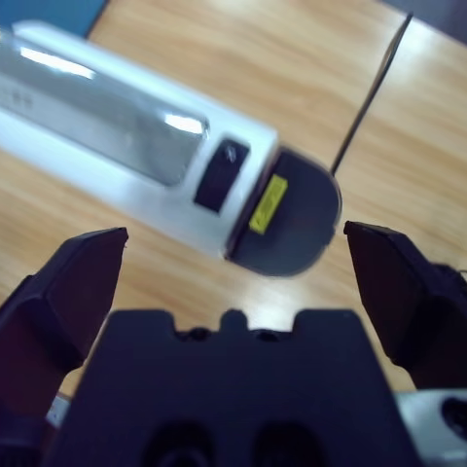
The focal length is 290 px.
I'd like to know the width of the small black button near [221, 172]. About 1.8 centimetres.
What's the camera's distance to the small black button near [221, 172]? About 17.6 centimetres.
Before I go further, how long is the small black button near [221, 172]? About 4.4 centimetres.
